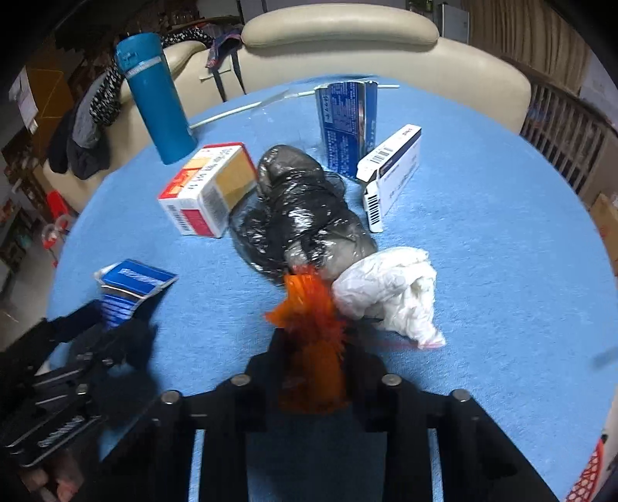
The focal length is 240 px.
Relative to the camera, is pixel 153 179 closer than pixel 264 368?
No

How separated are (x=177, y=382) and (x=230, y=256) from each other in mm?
100

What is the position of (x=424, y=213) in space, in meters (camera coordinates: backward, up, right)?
(-0.177, 0.048, 0.092)

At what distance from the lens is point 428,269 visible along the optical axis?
0.327 ft

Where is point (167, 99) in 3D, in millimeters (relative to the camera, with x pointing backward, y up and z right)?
(-218, 239, -200)

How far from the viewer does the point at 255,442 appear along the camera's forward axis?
0.101 metres

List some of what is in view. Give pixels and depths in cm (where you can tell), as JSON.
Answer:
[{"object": "red-and-white medicine box", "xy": [208, 189], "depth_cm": 15.6}, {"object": "white-and-blue box", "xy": [393, 170], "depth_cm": 16.1}, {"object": "teal flask", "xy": [154, 96], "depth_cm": 20.1}, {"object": "upright blue carton", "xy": [345, 123], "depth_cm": 16.6}, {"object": "crumpled orange wrapper", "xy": [309, 304], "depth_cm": 11.2}, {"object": "red basket", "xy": [591, 475]}]

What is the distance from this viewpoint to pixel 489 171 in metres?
0.212

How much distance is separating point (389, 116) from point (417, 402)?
38.4 cm

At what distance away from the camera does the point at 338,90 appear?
0.147 metres

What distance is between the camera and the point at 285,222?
5.32 inches

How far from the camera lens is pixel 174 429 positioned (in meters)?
0.050

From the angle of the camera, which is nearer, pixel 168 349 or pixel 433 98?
pixel 168 349

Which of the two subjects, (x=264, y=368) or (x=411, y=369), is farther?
(x=411, y=369)

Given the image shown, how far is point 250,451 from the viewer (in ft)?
0.323

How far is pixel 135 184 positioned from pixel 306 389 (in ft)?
1.253

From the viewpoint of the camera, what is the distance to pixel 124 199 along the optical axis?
0.263 m

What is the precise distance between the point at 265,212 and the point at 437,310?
127 millimetres
